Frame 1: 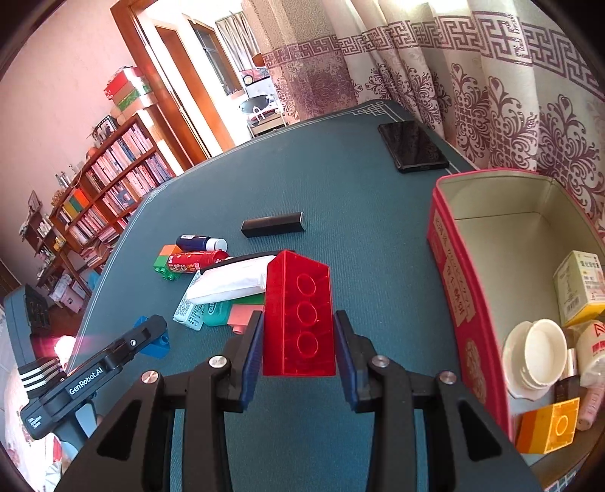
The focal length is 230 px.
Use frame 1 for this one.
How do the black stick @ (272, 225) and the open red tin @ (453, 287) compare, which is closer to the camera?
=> The open red tin
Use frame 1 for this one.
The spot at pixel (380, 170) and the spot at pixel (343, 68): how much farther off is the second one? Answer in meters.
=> 0.14 m
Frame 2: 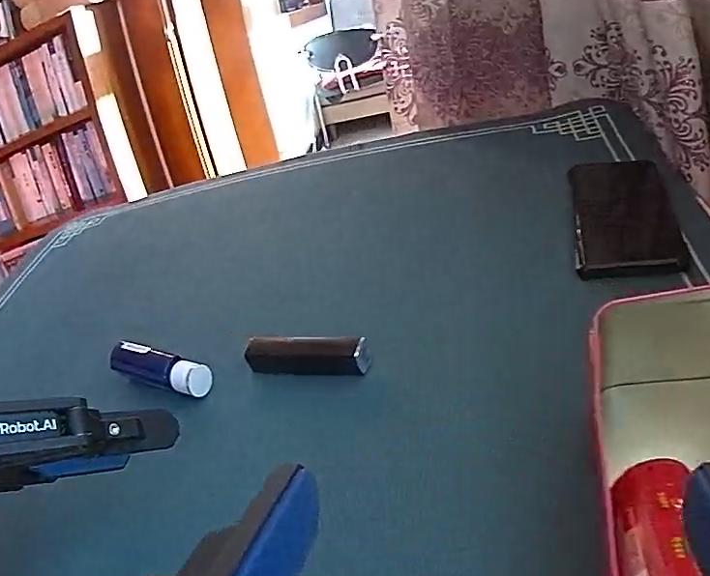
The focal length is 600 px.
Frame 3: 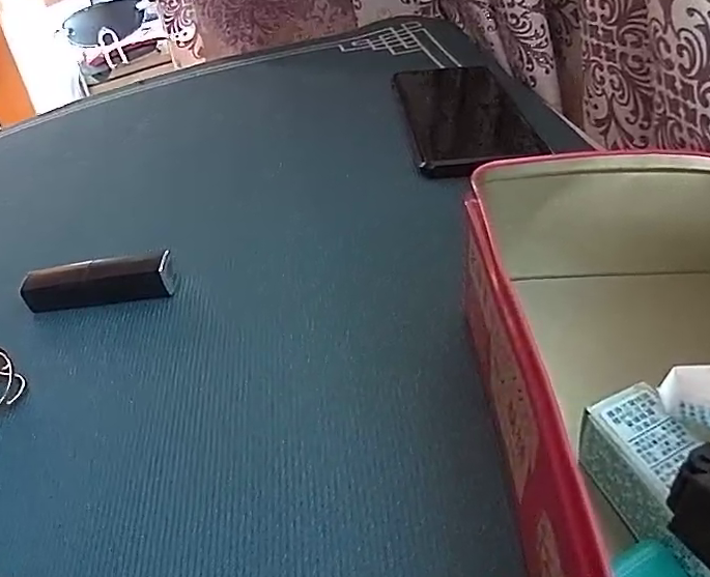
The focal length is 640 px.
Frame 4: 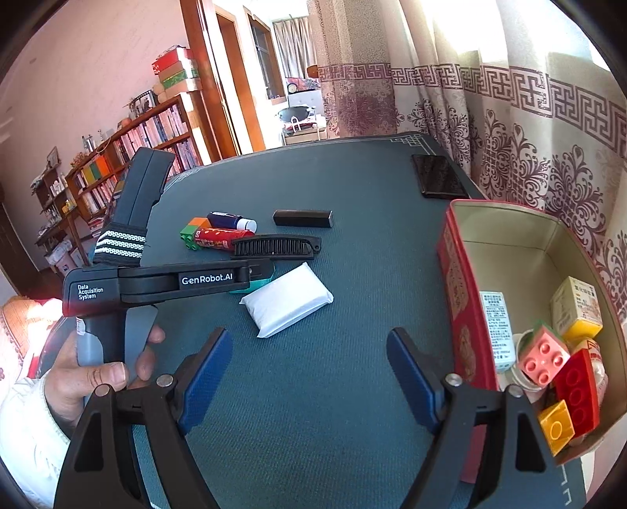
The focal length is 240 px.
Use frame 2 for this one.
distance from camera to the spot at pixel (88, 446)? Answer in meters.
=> 0.21 m
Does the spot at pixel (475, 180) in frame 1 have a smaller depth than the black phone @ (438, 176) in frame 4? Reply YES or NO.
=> YES
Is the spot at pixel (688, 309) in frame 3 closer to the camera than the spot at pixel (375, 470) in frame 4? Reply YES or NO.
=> NO
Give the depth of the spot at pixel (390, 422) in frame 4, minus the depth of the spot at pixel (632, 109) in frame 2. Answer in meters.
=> -0.43 m
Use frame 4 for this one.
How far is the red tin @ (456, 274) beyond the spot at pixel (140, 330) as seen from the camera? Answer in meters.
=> 0.04 m
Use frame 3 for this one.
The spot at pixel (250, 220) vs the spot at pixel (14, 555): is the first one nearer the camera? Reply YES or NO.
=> NO
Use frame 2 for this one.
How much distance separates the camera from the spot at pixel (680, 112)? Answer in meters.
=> 0.40 m
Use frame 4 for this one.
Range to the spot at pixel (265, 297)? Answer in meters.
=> 0.22 m
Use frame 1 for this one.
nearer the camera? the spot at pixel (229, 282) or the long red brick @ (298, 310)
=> The long red brick @ (298, 310)
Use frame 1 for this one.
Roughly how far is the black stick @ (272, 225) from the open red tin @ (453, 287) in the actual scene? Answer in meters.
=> 0.20 m
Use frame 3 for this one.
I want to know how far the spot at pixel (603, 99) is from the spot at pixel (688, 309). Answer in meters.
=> 0.16 m
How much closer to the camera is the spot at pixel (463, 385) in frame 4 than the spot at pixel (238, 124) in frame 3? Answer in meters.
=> 0.40 m
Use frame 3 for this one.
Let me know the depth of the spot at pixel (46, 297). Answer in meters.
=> 0.29 m
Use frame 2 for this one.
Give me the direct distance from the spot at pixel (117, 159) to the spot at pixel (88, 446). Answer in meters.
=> 1.40 m
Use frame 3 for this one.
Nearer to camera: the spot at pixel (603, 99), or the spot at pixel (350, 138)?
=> The spot at pixel (603, 99)
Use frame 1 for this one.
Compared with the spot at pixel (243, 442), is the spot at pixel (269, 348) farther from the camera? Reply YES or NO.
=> NO
